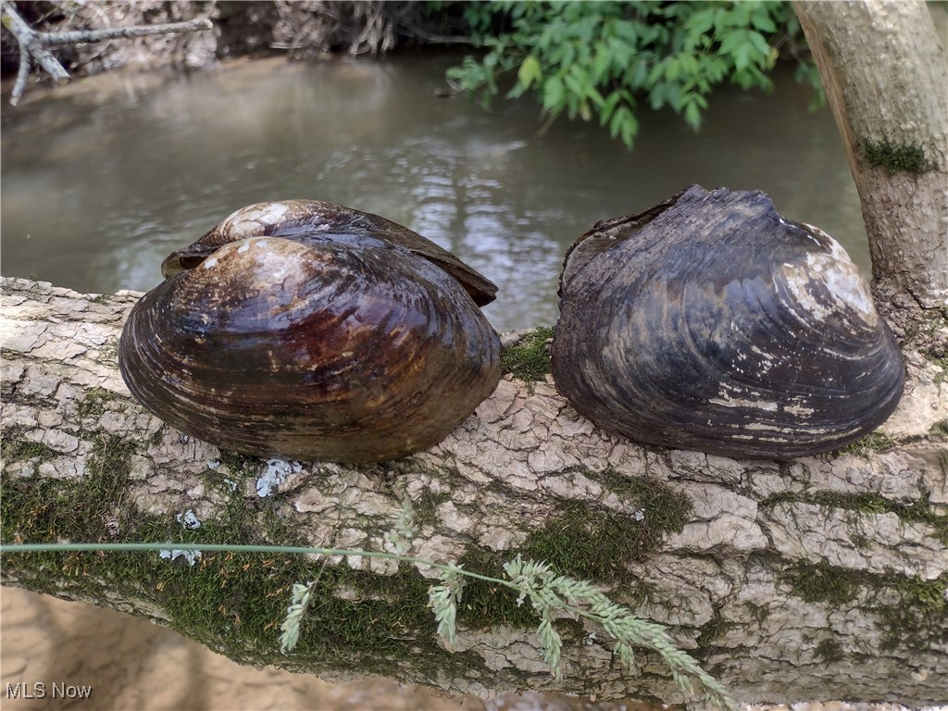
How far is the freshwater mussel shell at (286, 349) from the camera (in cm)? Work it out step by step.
Edges: (118, 342), (501, 342)
Real size ≈ 14.3 cm
Apparent size = 501 - 118 = 383 px
Focal length ≈ 730 px
Distance from the camera = focal length * real size / apparent size = 730 * 14.3 / 383 = 27.3 cm
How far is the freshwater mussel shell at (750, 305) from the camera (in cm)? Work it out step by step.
Edges: (552, 362), (905, 362)
Real size ≈ 13.5 cm
Apparent size = 905 - 552 = 353 px
Distance from the camera = focal length * real size / apparent size = 730 * 13.5 / 353 = 27.9 cm
